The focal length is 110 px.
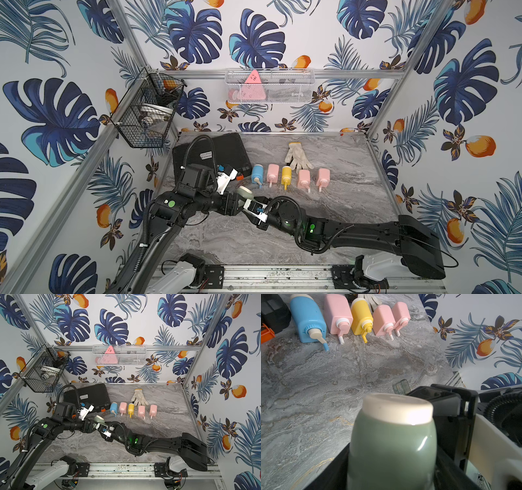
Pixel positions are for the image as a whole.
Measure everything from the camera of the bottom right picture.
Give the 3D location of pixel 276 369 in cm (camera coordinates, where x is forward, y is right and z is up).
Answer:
(24.8, -26.1, 4.8)

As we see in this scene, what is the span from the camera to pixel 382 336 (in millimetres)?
425

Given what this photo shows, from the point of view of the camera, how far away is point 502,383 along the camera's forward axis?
59.0 centimetres

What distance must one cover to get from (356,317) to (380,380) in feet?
0.624

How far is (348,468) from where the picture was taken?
7.8cm

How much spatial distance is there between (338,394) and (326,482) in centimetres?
27.4

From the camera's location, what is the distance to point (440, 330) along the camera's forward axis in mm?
687

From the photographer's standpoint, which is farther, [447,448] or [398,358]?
[398,358]

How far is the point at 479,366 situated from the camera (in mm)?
627

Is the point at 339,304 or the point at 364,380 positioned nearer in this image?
the point at 339,304

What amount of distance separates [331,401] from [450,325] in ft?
2.421

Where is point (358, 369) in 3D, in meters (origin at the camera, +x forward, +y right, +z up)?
(0.353, -0.107, 0.070)

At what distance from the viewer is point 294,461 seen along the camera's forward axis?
24.5 cm

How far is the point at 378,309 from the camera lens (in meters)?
0.342

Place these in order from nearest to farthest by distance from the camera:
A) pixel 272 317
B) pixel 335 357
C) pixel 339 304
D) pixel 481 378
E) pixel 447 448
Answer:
1. pixel 447 448
2. pixel 272 317
3. pixel 339 304
4. pixel 335 357
5. pixel 481 378

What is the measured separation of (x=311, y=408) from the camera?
27.2 centimetres

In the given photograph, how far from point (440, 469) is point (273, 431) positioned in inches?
12.65
